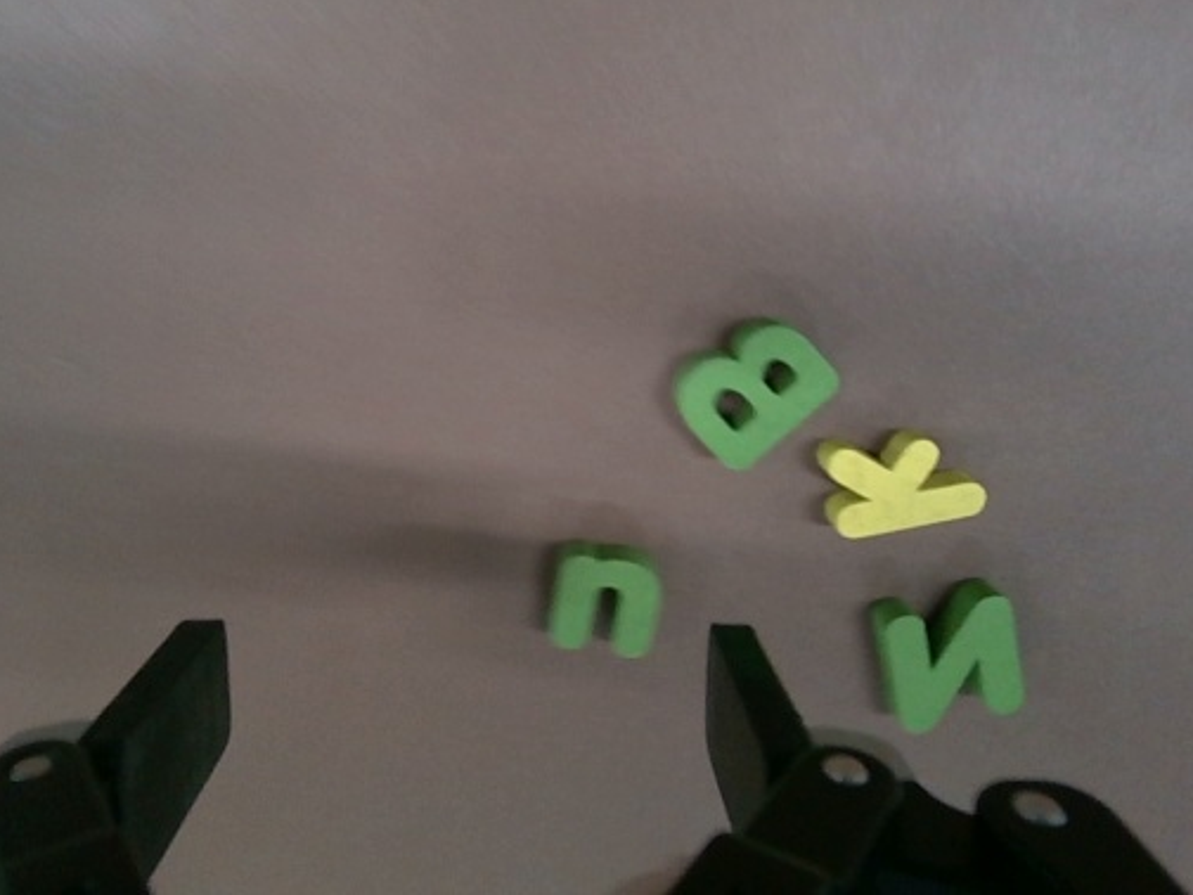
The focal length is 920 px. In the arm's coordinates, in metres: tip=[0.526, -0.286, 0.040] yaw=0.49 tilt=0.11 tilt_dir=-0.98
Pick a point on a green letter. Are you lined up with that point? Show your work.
Green letter: pixel (592, 569)
Going straight down, the gripper lands at: (476, 562)
Offset right in the image ≈ 0.027 m
Offset up in the image ≈ 0.002 m
Image right, in the arm's axes = (cos(yaw), sin(yaw)) = (cos(0.49), sin(0.49)) = (0.882, 0.471)
Image up, in the arm's axes = (-sin(yaw), cos(yaw)) = (-0.471, 0.882)
Move = offset right × image right + offset up × image up = 0.027 × (0.882, 0.471) + 0.002 × (-0.471, 0.882) = (0.023, 0.014) m
Target = tip + move = (0.526, -0.286) + (0.023, 0.014) = (0.549, -0.272) m
Distance to move = √(0.023² + 0.014²) = 0.027 m
Lined up (within 0.02 m)? 0.027 ≥ 0.02, so no
